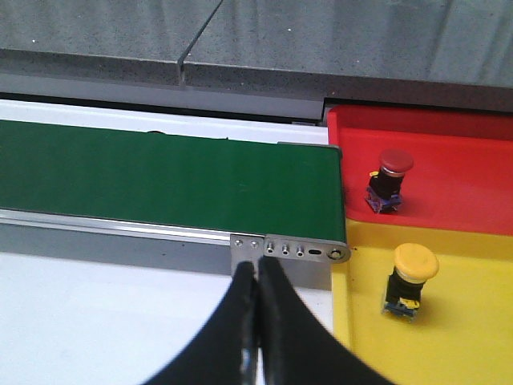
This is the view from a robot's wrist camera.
Would you mind estimating how wide the red button at pixel (394, 160) is?
About 3.6 cm.

Which is further into the scene, the yellow button at pixel (415, 261) or the red tray at pixel (457, 188)?
The red tray.

